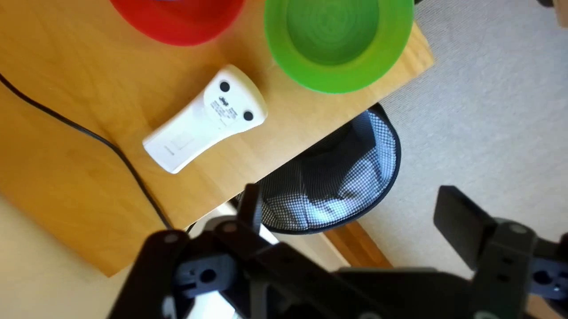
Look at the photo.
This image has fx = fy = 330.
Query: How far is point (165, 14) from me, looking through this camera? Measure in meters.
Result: 0.300 m
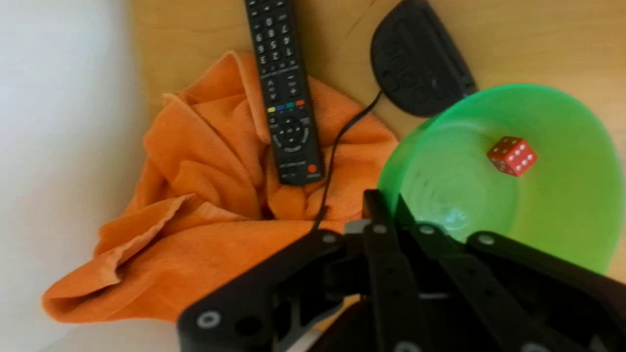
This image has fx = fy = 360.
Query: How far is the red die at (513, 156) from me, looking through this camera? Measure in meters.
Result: 0.194 m
